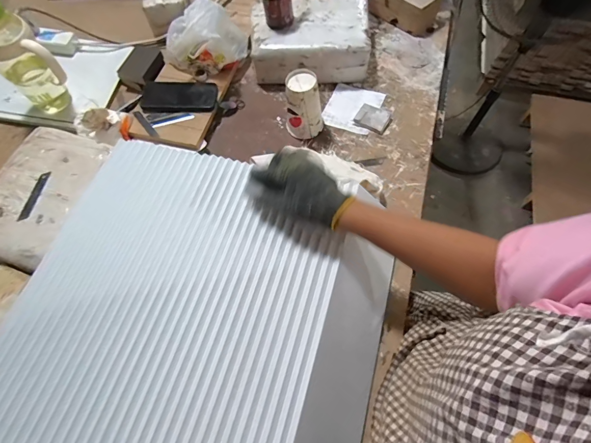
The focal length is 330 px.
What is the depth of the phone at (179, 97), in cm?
77.2
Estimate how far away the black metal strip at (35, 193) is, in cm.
60.1
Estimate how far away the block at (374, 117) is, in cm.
73.4
